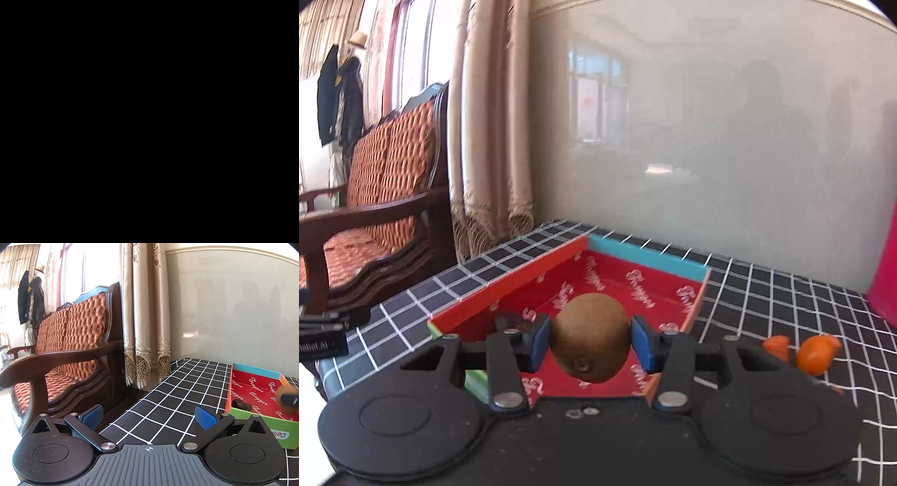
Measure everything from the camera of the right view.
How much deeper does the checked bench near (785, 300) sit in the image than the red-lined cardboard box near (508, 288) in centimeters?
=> 6.1
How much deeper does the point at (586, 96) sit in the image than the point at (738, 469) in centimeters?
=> 48.0
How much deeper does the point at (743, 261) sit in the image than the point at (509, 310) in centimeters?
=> 19.2
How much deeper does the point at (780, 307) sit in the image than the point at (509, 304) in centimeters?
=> 4.2
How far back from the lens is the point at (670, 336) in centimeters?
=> 9.4
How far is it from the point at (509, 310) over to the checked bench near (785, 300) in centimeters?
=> 35.4
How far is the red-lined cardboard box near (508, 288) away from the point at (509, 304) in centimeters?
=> 1.8
